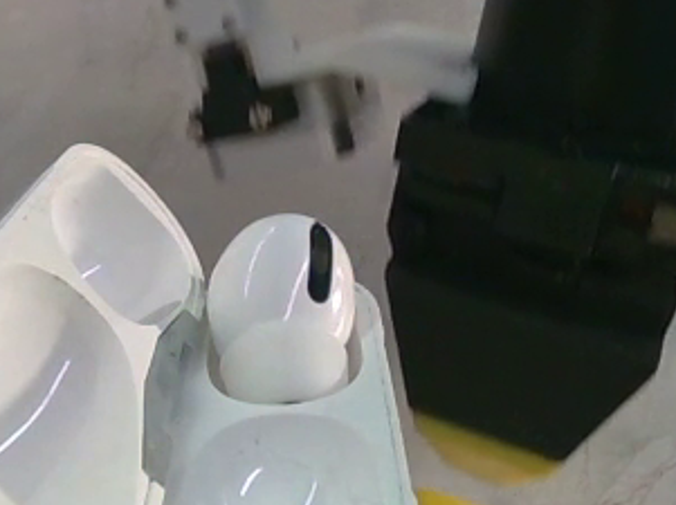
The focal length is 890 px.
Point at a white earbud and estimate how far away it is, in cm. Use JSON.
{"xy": [284, 286], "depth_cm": 8.4}
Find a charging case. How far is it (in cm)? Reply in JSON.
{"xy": [50, 456], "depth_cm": 5.9}
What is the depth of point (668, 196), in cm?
16.2
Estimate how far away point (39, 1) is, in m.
0.522
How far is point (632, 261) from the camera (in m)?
0.176
